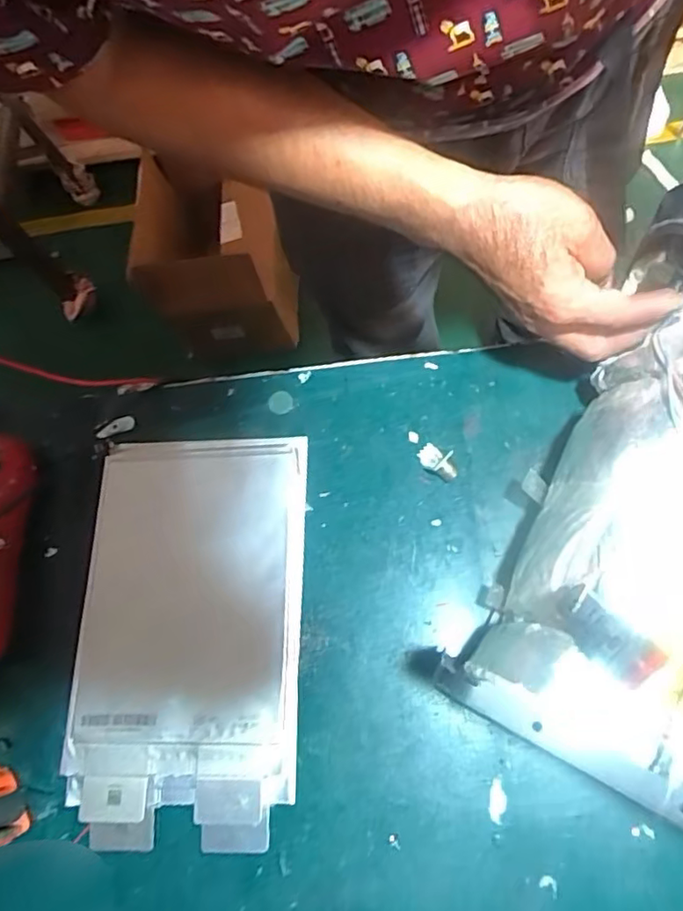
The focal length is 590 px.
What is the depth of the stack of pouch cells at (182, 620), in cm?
42.0
